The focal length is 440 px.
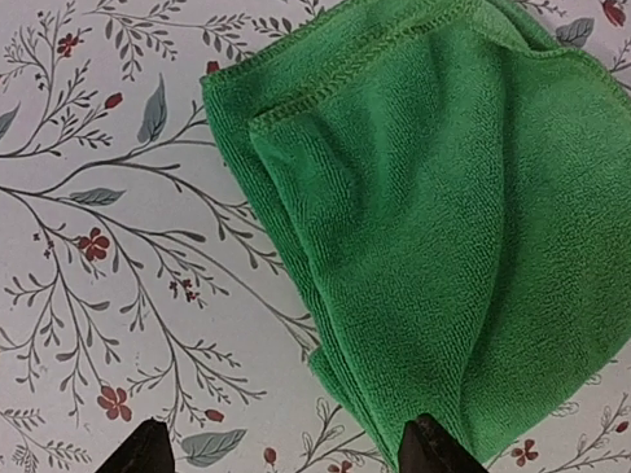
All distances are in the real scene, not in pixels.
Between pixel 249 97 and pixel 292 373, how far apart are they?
0.115 metres

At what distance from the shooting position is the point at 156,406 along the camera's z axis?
18.2cm

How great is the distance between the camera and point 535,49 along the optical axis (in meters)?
0.152

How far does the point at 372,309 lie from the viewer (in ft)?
0.484

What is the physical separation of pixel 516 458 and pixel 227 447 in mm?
134

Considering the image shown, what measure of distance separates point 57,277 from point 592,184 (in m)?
0.226

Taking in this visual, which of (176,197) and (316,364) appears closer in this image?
(316,364)

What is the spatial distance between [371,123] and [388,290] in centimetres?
6.0

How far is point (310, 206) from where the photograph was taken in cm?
16.1

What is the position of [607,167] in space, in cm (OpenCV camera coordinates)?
(10.0, -2.2, 12.7)

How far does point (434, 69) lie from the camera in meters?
0.154

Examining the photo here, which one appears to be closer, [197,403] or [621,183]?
[621,183]

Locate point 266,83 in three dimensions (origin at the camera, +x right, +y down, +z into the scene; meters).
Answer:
(-0.019, -0.061, 0.170)

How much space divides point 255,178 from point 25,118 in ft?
0.433

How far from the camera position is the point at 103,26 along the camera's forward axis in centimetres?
18.6

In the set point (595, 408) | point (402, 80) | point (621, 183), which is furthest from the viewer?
point (595, 408)

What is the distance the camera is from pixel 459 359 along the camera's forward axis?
0.136 m

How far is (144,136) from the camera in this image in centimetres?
18.5

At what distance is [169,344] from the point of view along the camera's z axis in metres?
0.183

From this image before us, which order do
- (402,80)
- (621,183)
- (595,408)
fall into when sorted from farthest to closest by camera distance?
(595,408) > (402,80) > (621,183)

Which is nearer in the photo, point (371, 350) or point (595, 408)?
point (371, 350)

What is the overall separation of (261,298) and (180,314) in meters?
0.036

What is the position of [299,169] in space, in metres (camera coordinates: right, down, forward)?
(-0.006, -0.025, 0.161)
